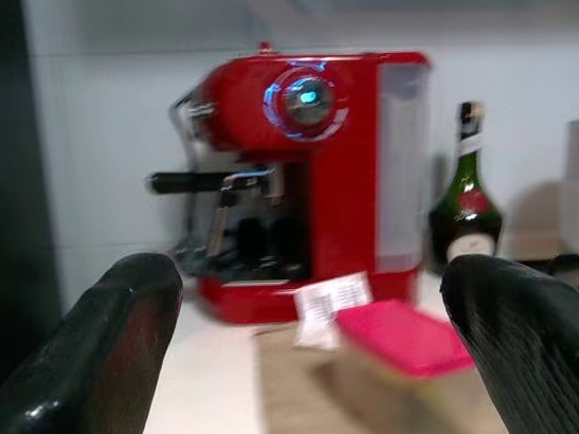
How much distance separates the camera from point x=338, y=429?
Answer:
Roughly 28.3 centimetres
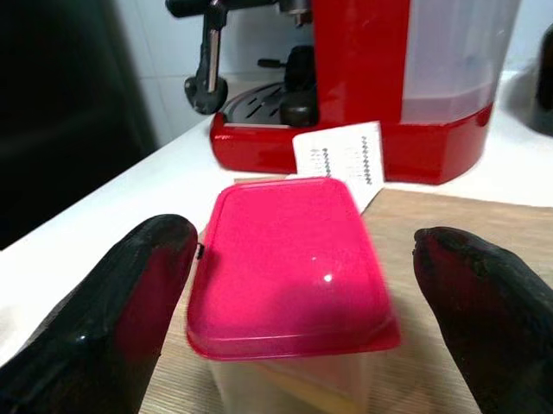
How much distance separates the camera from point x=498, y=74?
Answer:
Roughly 27.0 centimetres
